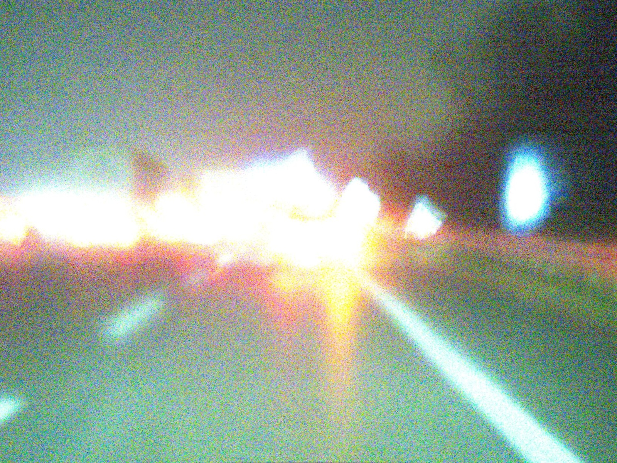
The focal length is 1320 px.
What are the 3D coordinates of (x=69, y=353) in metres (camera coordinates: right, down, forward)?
(-2.56, 1.29, 14.12)

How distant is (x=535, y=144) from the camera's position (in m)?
37.5

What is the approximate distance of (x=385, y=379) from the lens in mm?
11987

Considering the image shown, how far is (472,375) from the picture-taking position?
12.3 metres

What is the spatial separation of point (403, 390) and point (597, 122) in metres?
27.3

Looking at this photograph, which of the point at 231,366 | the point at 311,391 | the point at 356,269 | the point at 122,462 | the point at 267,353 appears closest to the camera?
the point at 122,462

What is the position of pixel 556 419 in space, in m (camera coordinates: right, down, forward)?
(1.80, 1.36, 9.59)

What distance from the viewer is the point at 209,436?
29.5 feet

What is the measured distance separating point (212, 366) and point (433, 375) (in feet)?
6.99

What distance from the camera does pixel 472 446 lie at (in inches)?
342

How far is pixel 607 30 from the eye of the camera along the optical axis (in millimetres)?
38301

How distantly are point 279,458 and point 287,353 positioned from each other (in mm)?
5951

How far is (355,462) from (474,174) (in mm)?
30148

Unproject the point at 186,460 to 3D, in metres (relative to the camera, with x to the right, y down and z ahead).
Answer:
(-0.75, 1.40, 8.10)

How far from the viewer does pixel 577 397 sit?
1093cm

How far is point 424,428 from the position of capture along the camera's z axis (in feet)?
30.3

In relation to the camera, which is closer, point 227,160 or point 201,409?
point 201,409

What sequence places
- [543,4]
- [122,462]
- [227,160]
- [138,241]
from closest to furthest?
[122,462] → [543,4] → [138,241] → [227,160]

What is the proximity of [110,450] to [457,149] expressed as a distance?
3019cm

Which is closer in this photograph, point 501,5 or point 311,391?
point 311,391

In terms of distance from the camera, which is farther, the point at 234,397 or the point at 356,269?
the point at 356,269

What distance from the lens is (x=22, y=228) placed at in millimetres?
53373

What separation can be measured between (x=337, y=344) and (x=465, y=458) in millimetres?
6589
